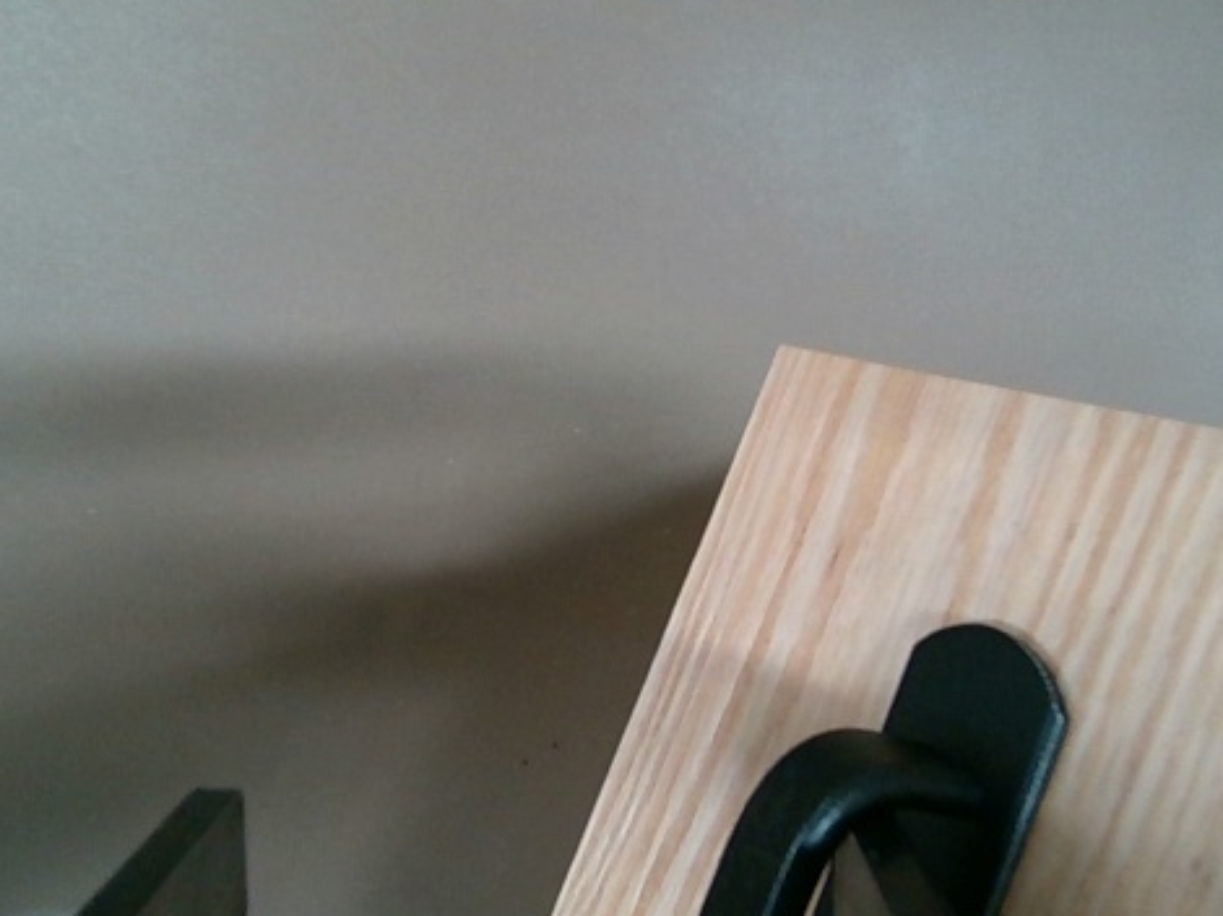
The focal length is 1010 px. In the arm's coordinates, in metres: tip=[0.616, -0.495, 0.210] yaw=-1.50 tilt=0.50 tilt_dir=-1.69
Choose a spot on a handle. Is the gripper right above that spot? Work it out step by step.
Handle: pixel (807, 865)
Spot straight below the gripper: (282, 464)
Offset right in the picture ≈ 0.023 m
Offset up in the picture ≈ -0.002 m
Picture right, in the arm's axes = (cos(yaw), sin(yaw)) = (cos(-1.50), sin(-1.50)) = (0.071, -0.997)
Picture up, in the arm's axes = (-sin(yaw), cos(yaw)) = (0.997, 0.071)
Move = offset right · picture right + offset up · picture up = 0.023 · (0.071, -0.997) + (-0.002) · (0.997, 0.071) = (0.000, -0.023) m
Goal = tip + move = (0.616, -0.495) + (0.000, -0.023) = (0.616, -0.518) m
Distance to move = √(0.000² + (-0.023)²) = 0.023 m
Lined up (within 0.02 m)? 0.023 ≥ 0.02, so no
